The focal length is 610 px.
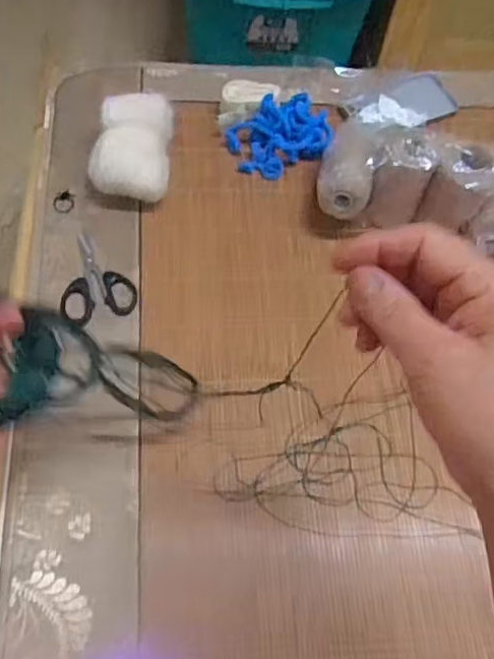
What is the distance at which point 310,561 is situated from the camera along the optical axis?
20.88 inches

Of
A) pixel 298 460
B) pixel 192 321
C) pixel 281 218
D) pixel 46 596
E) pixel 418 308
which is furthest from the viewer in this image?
pixel 281 218

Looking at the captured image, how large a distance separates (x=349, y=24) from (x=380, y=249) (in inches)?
47.77

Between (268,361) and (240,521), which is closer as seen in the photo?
(240,521)

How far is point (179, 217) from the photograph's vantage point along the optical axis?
69.6 centimetres

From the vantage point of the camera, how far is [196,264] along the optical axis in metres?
0.667

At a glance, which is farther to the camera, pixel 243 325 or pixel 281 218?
pixel 281 218

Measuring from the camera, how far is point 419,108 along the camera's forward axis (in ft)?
2.588

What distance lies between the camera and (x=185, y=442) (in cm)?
57.0

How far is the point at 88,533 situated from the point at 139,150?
0.394 metres

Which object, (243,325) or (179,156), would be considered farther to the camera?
(179,156)

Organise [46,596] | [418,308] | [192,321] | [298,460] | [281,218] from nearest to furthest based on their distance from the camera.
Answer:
[418,308] < [46,596] < [298,460] < [192,321] < [281,218]

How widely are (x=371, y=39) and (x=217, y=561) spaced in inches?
48.78

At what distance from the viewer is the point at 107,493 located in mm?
541

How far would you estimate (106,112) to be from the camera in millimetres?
662

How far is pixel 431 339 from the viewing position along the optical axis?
10.03 inches

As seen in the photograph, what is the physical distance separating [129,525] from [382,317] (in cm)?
35.7

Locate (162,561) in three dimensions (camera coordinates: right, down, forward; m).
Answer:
(-0.073, 0.199, 0.520)

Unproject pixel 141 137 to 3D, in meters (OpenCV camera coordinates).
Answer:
(-0.115, -0.209, 0.656)

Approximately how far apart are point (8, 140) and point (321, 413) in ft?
3.813

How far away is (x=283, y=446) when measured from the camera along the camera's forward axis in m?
0.573

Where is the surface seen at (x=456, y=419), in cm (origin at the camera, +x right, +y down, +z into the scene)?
(8.5, 3.6, 24.9)

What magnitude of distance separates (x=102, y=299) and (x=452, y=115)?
51.9cm
